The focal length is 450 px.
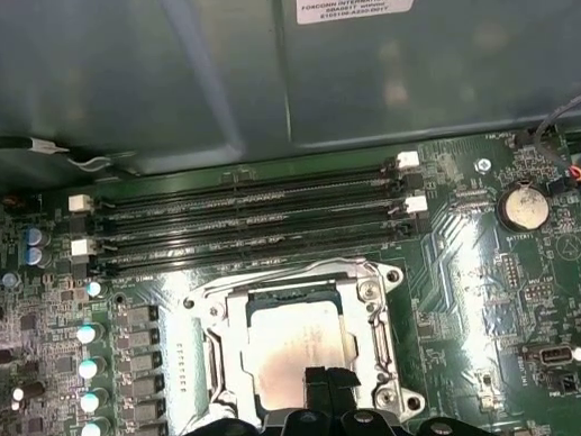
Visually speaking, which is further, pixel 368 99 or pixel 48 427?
pixel 48 427

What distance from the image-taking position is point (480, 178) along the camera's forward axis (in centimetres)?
21.2

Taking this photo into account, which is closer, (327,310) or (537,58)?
(537,58)

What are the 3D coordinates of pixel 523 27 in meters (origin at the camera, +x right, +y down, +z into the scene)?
(0.070, -0.057, 0.131)

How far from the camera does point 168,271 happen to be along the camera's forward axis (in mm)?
207

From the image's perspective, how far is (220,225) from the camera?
0.21 m

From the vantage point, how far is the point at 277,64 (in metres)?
0.14

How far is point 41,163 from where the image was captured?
18.9 centimetres

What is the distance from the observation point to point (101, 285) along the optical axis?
0.666 feet

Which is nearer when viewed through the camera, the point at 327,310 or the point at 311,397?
the point at 311,397

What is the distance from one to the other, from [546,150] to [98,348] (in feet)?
0.76

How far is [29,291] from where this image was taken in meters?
0.21

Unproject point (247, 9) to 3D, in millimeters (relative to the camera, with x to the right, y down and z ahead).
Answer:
(-11, -52, 110)

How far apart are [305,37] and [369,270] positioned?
0.366 ft

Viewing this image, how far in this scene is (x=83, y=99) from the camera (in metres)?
0.15

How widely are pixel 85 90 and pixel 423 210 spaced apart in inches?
5.43

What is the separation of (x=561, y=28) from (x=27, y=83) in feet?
0.54

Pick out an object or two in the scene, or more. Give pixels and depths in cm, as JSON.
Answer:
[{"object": "cpu cover", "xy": [217, 329], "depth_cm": 19.8}, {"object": "coin battery", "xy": [524, 207], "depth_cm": 20.2}, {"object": "green motherboard", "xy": [472, 280], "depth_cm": 20.3}, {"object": "case wall", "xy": [168, 54], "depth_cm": 12.6}]
